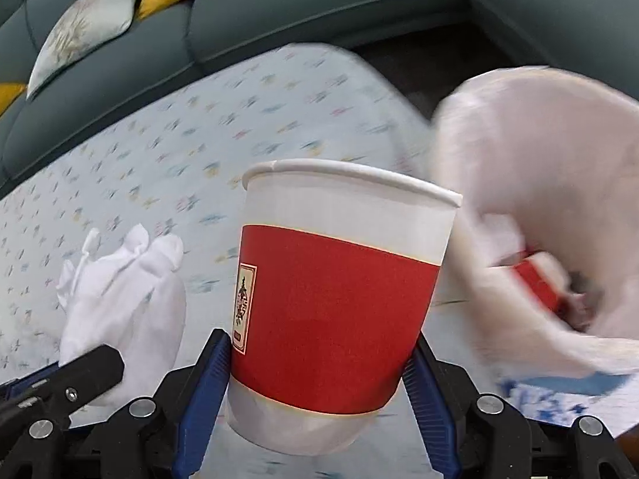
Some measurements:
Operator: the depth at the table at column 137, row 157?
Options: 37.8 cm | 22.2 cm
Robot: 37.8 cm
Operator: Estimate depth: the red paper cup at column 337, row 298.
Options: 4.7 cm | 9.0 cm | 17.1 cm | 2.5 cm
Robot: 9.0 cm
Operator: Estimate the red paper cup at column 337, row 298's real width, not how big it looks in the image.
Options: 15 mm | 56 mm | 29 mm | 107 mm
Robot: 56 mm
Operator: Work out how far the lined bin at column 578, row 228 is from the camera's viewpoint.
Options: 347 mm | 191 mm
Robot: 347 mm
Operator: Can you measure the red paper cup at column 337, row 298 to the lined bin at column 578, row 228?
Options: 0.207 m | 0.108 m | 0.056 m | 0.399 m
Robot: 0.399 m
